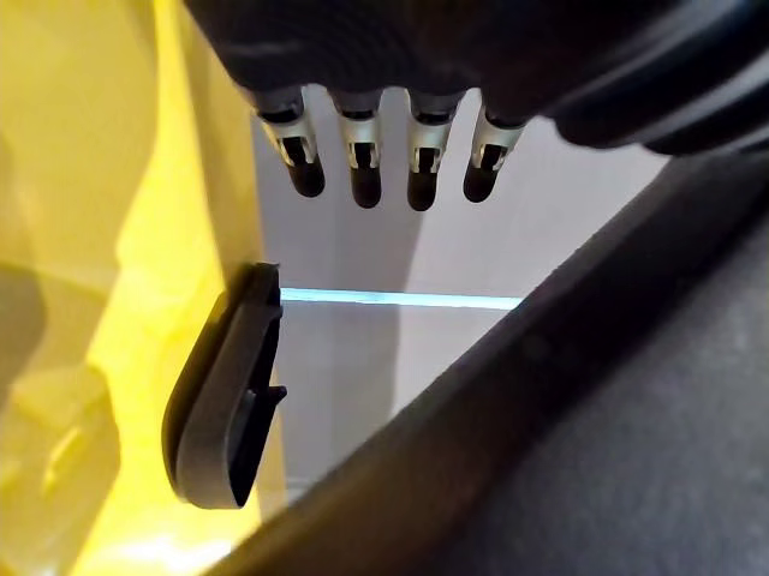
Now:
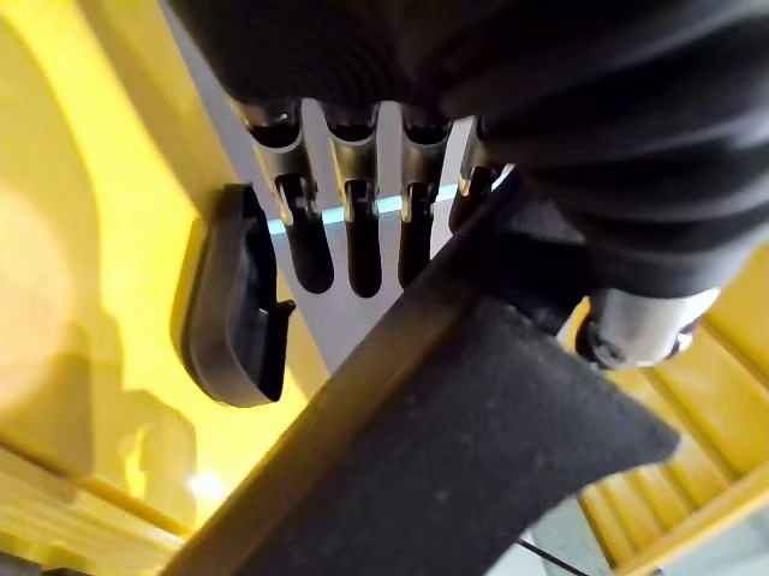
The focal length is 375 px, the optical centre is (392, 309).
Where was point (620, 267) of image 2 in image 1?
on the gripper
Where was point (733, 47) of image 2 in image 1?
on the gripper
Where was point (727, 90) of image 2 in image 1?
on the gripper
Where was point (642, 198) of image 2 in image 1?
on the gripper
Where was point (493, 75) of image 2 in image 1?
on the gripper
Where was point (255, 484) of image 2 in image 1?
on the gripper
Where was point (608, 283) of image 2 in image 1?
on the gripper
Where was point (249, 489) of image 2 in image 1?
on the gripper
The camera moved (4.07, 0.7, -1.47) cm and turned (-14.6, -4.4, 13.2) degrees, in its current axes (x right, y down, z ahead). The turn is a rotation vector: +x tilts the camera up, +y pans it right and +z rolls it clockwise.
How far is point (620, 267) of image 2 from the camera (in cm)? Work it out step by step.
Same point in image 1: it moves with the camera, so can't triangulate
Estimated depth ~ 6.3 cm
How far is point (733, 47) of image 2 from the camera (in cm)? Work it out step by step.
Same point in image 1: it moves with the camera, so can't triangulate
Estimated depth ~ 4.0 cm
